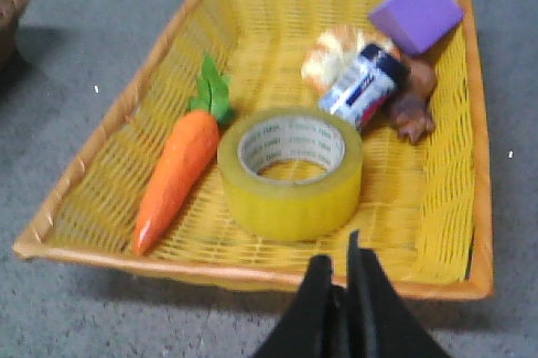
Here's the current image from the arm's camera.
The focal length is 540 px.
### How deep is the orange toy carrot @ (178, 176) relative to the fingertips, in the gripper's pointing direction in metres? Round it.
0.28 meters.

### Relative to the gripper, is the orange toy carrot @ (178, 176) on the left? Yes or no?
Yes.

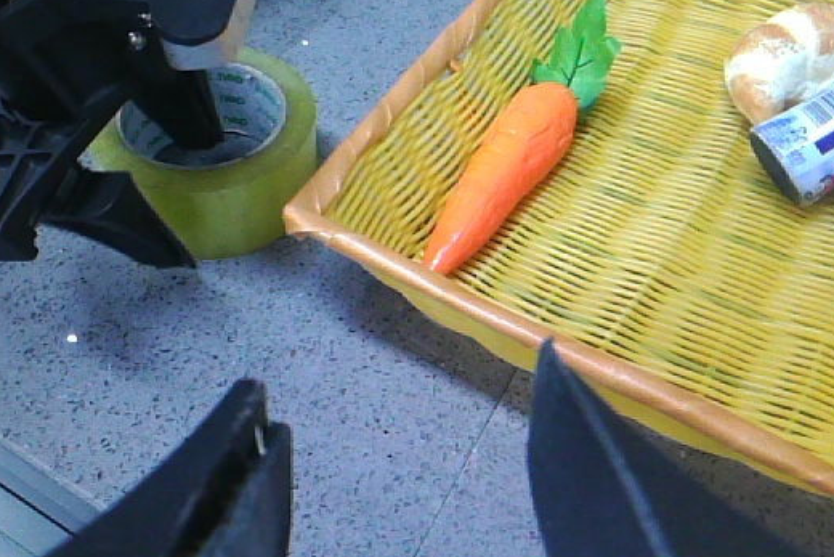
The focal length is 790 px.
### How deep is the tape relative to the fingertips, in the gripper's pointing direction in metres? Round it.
0.24 meters.

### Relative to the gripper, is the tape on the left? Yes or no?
Yes.

